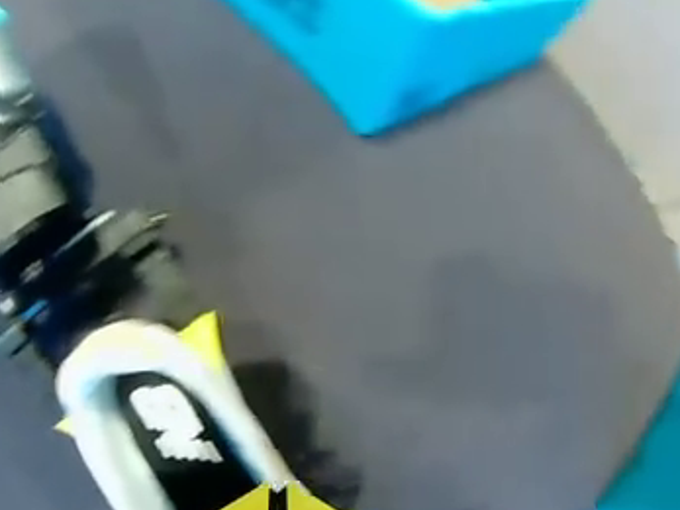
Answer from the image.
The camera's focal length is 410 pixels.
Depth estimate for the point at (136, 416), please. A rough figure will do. The depth is 21 cm.
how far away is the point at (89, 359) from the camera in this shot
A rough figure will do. Maybe 15 cm.
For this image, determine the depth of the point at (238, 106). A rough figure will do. It's 32 cm away.
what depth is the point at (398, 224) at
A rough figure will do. The depth is 32 cm.
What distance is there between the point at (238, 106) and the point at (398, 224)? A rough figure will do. Roughly 16 cm in a straight line.
